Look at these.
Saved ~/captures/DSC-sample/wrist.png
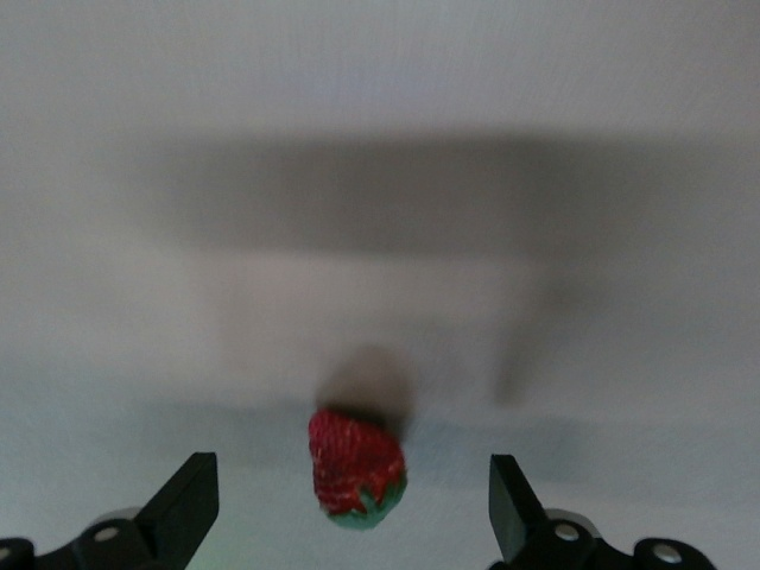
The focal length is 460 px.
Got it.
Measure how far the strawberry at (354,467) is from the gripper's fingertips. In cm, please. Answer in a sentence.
Measured from the fingertips, the strawberry at (354,467) is 1.4 cm away.
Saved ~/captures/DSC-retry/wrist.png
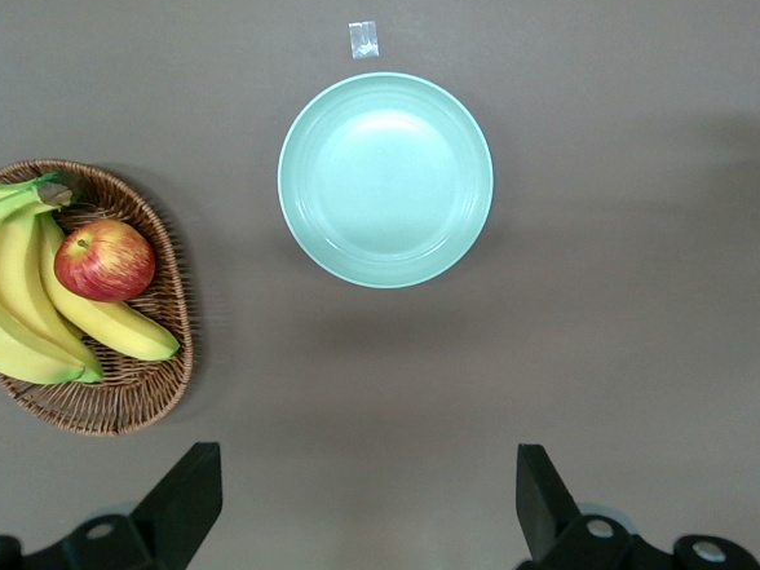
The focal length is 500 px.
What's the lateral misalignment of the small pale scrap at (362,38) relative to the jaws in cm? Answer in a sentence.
For the fingers to line up with the small pale scrap at (362,38), the hand should shift 2.6 cm left.
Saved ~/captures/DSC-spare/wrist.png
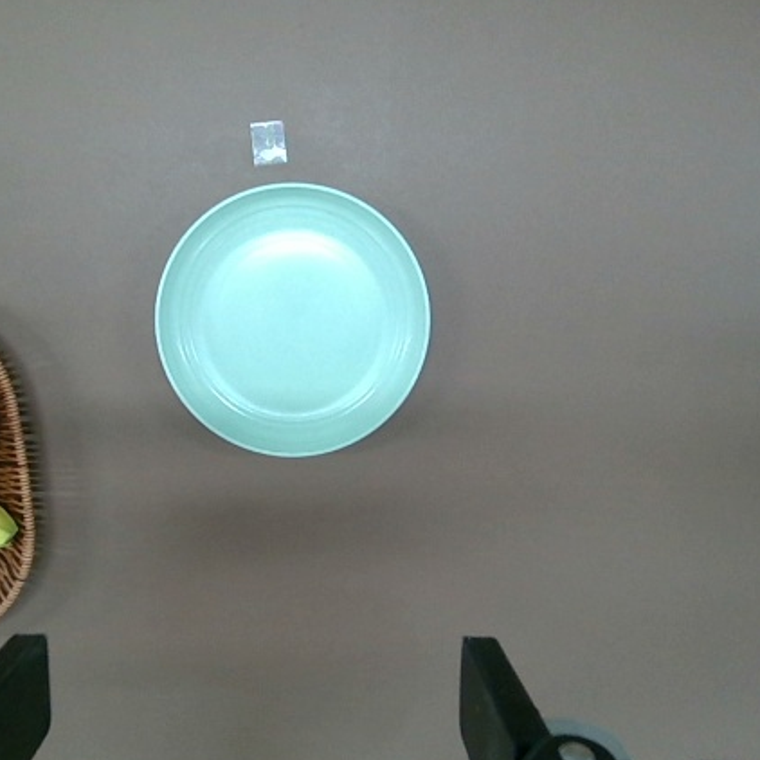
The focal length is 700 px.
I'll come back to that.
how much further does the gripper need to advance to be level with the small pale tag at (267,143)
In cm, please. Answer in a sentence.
Along the tool axis, the small pale tag at (267,143) sits beyond the tool tip by 36.0 cm.
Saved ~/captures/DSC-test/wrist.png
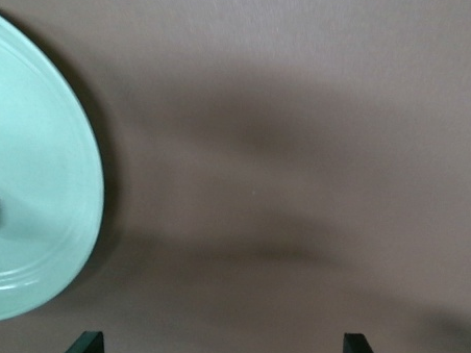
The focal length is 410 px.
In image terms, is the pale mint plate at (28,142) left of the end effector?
yes
